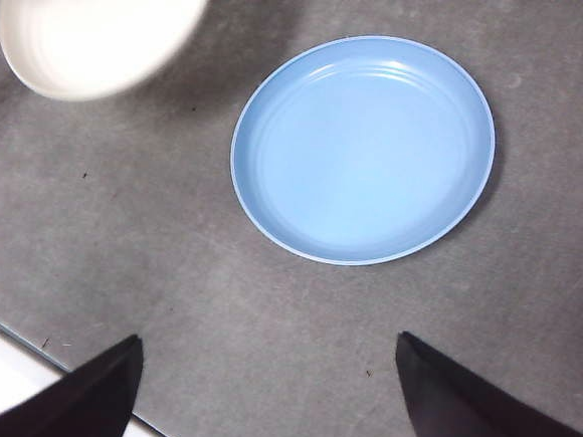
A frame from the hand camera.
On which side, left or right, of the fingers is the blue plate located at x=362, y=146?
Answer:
Easy: right.
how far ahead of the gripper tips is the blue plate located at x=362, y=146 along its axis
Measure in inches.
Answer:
10.6 in forward.
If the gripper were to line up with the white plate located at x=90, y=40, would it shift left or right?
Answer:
Left, judging by the image.
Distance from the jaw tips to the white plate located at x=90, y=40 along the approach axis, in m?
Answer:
Close to 0.378 m.
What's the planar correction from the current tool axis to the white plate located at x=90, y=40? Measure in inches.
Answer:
The gripper should go 6.8 in left and 3.6 in up.
